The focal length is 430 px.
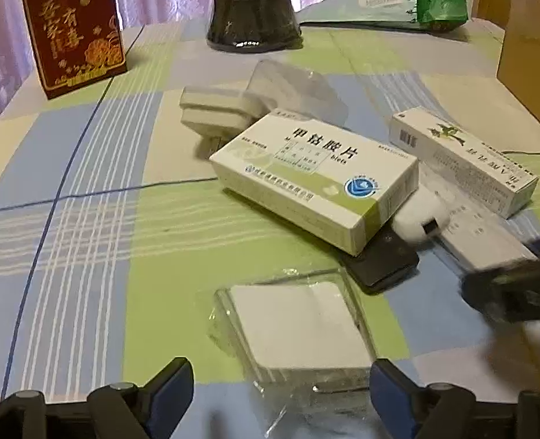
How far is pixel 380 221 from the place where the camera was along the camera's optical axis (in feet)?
0.809

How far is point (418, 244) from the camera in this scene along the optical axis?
10.40 inches

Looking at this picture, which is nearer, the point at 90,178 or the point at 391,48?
the point at 90,178

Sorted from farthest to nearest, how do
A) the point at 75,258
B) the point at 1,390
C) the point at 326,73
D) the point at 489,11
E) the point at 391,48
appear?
the point at 489,11 > the point at 391,48 > the point at 326,73 > the point at 75,258 > the point at 1,390

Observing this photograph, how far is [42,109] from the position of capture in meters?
0.441

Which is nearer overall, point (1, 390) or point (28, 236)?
point (1, 390)

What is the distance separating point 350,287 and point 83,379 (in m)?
0.155

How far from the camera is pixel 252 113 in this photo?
308 mm

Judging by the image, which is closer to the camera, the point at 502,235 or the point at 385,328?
the point at 385,328

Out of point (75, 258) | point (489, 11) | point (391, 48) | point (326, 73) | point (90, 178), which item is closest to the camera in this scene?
point (75, 258)

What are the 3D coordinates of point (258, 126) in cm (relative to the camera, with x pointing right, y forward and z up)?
(-0.9, 30.4, 6.6)

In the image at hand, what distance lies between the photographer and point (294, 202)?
25.0 cm

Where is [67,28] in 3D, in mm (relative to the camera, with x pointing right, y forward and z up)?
(-229, 419, 222)

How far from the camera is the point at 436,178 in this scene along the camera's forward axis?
0.320 metres

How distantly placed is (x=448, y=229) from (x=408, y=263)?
0.134ft

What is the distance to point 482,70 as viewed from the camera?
19.62 inches

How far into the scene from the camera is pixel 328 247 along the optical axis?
265 mm

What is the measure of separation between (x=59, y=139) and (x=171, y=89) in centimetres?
13.2

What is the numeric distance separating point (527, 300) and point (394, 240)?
10.3cm

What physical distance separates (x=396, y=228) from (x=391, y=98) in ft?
0.710

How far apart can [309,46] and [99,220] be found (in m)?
0.378

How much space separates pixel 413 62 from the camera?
504mm

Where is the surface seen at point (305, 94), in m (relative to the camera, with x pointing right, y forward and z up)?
(0.026, 0.315, 0.094)
